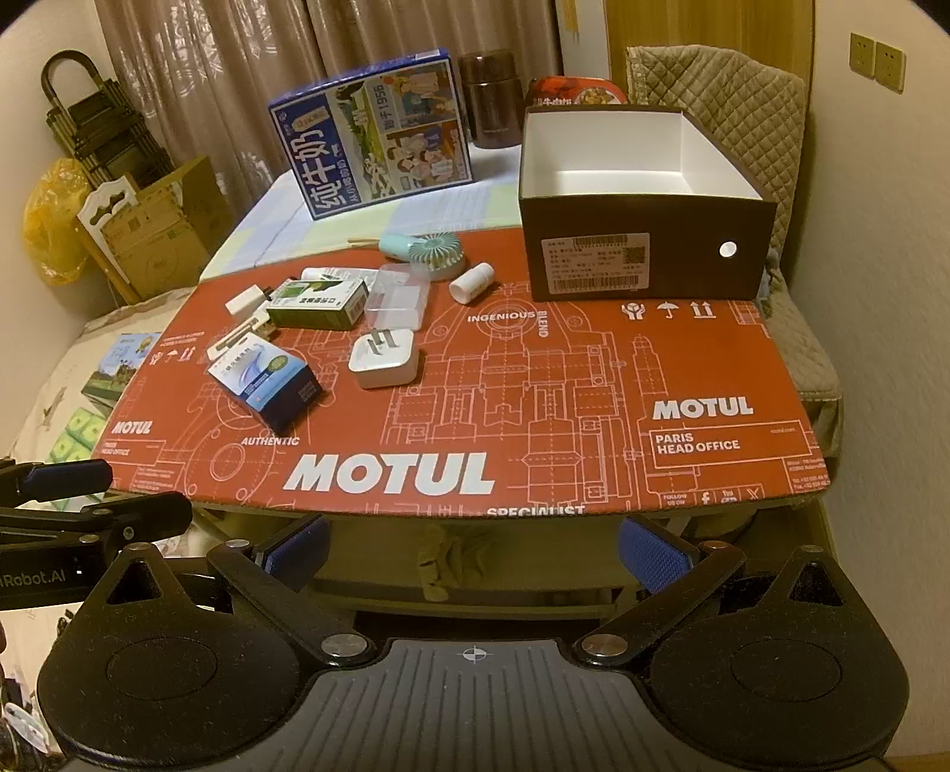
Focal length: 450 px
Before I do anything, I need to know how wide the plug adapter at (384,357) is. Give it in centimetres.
It measures about 6 centimetres.
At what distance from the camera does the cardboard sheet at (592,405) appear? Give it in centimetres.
About 35 centimetres.
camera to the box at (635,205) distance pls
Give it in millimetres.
Approximately 336 millimetres.
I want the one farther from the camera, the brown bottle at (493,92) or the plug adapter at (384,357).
The brown bottle is more distant.
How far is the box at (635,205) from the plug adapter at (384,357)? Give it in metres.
Estimated: 0.26 metres.
